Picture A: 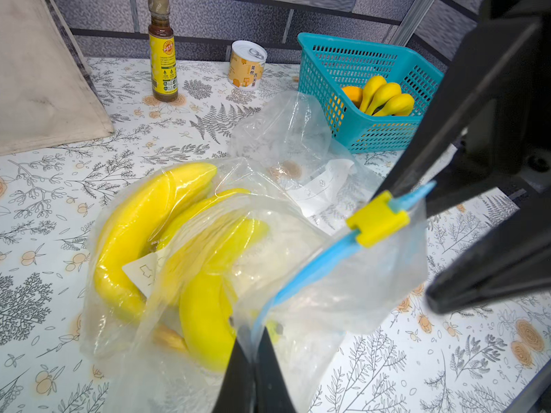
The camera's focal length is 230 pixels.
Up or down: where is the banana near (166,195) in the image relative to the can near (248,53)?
Down
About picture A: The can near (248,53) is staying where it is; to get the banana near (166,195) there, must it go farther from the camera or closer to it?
Farther
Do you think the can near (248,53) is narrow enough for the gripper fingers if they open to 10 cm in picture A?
Yes
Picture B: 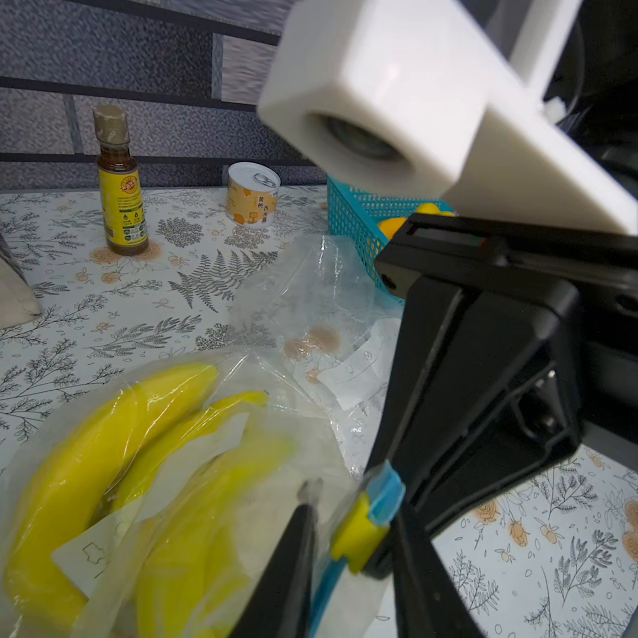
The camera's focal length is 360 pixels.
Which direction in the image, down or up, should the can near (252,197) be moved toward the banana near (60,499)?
Down
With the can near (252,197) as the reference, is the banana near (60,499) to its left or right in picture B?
Left
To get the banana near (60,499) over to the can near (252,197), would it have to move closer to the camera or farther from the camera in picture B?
Farther
